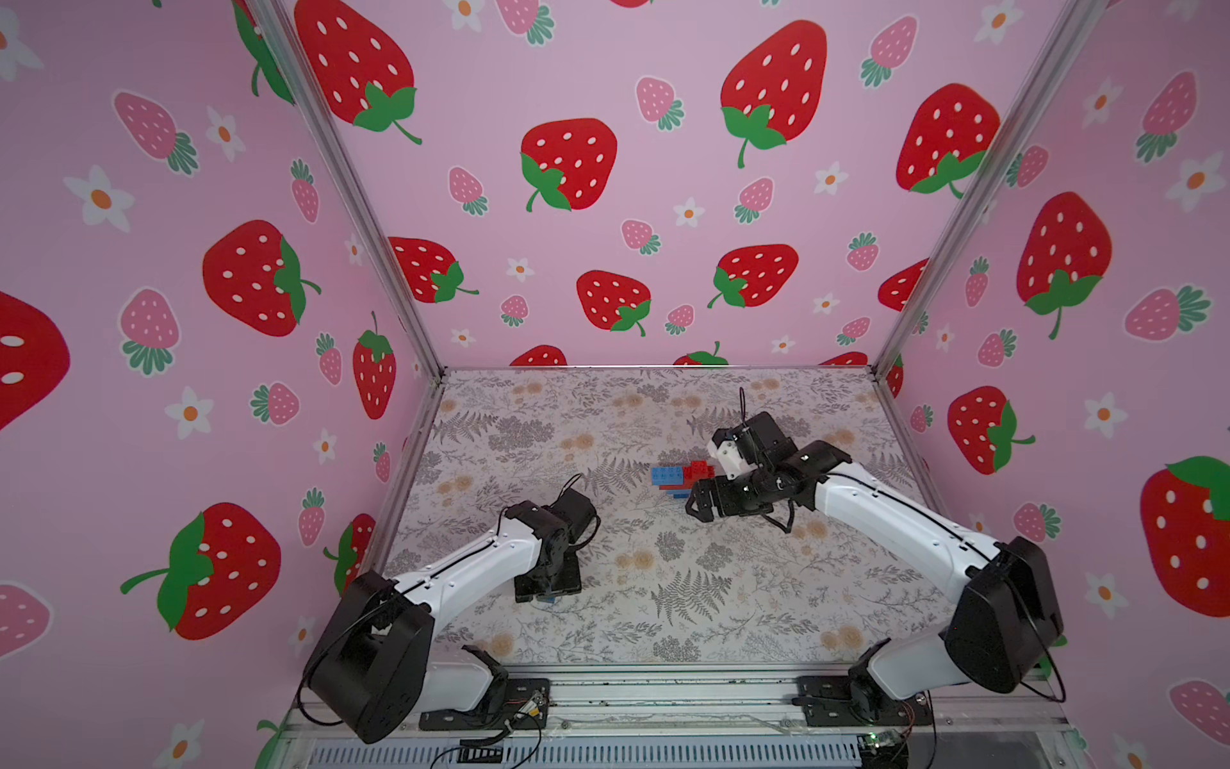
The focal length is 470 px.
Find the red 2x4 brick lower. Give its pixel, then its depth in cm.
(700, 471), 92.4 cm
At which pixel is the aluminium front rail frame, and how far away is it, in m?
(812, 716), 0.739 m
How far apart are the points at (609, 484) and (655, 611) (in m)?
0.281
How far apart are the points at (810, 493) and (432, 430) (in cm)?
88.2
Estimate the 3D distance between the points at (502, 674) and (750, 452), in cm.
48.5
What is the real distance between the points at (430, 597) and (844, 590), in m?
0.737
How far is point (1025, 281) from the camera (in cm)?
81.0
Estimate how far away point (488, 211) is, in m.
0.945
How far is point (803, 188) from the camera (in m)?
0.916
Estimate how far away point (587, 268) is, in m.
1.056
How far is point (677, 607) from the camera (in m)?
0.854
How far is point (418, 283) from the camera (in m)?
1.062
